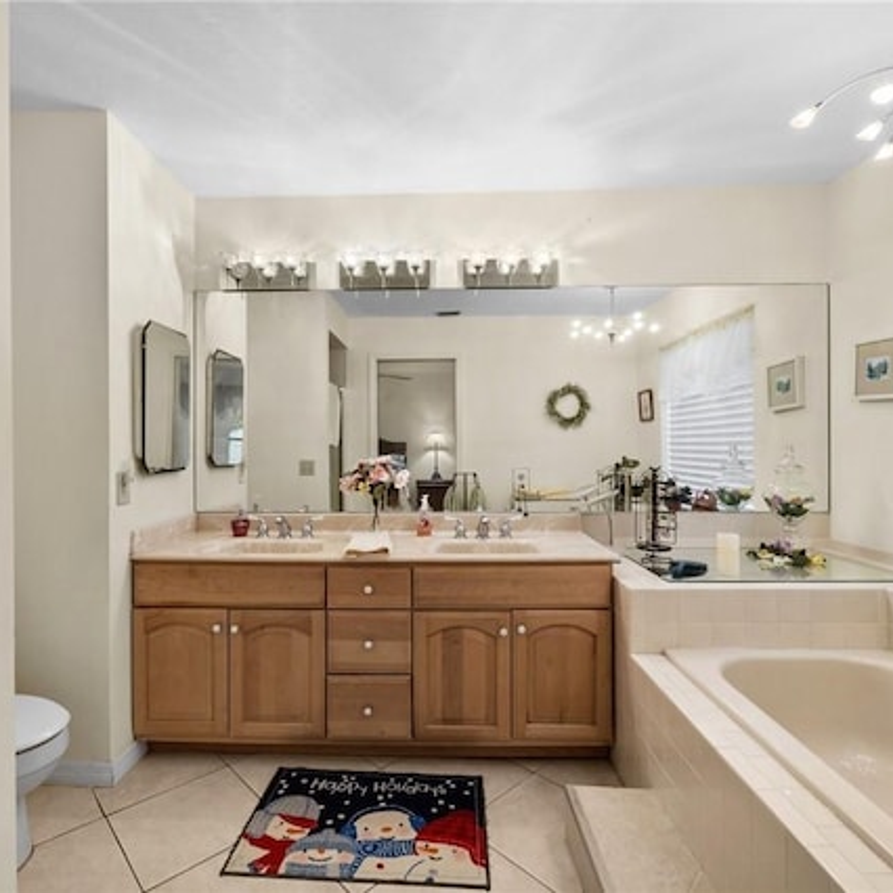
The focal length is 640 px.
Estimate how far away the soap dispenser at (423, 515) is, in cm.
303.9
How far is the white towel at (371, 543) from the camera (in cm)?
261.8
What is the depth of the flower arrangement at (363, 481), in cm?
309.2
